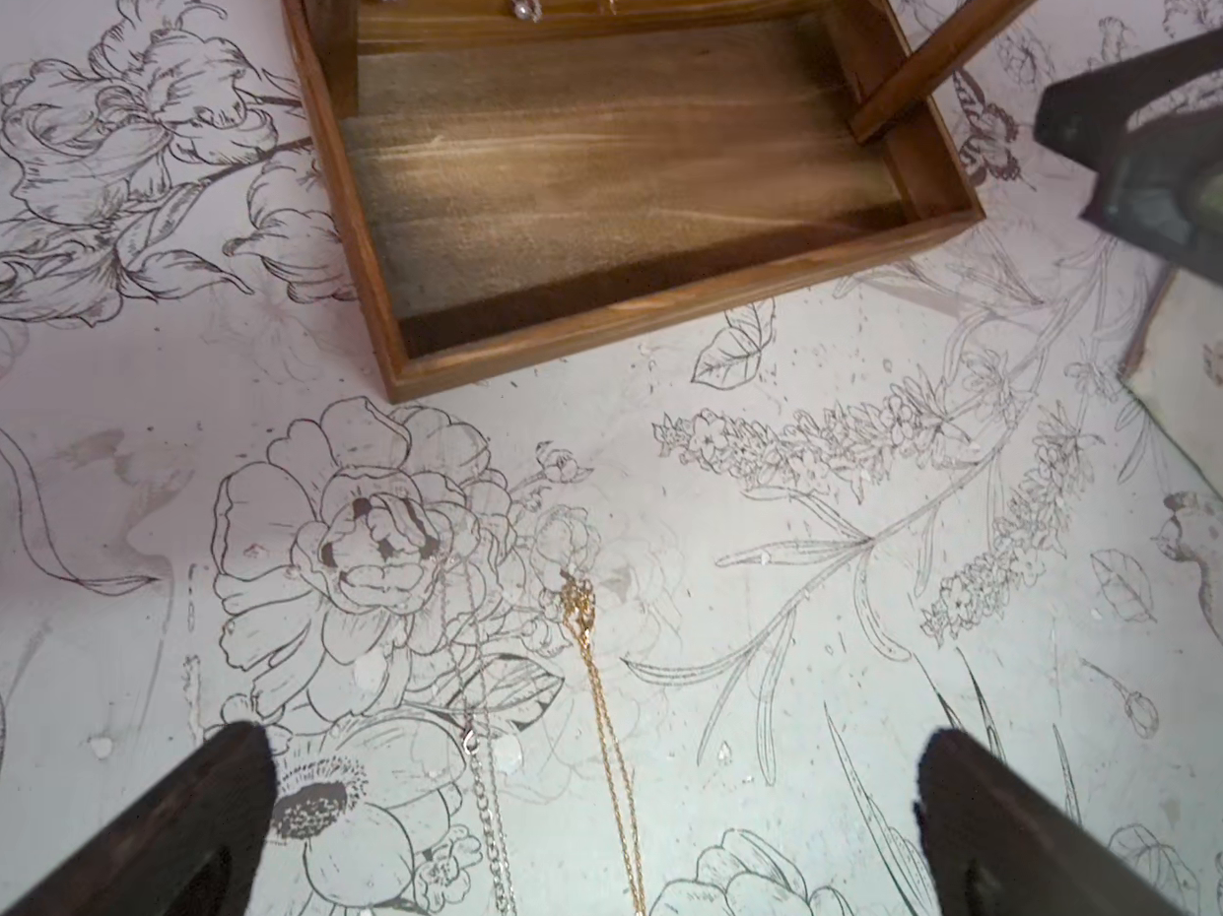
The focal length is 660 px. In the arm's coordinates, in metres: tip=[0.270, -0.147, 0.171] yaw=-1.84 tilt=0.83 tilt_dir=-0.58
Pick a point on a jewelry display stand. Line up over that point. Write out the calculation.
Jewelry display stand: pixel (592, 172)
Spot straight below the gripper: (454, 675)
Offset right in the image ≈ 0.049 m
Offset up in the image ≈ 0.205 m
Image right, in the arm's axes = (cos(yaw), sin(yaw)) = (cos(-1.84), sin(-1.84)) = (-0.266, -0.964)
Image up, in the arm's axes = (-sin(yaw), cos(yaw)) = (0.964, -0.266)
Move = offset right × image right + offset up × image up = 0.049 × (-0.266, -0.964) + 0.205 × (0.964, -0.266) = (0.185, -0.102) m
Target = tip + move = (0.270, -0.147) + (0.185, -0.102) = (0.455, -0.249) m
Distance to move = √(0.185² + (-0.102)²) = 0.211 m
Lined up before moving (within 0.02 m)? 0.211 ≥ 0.02, so no
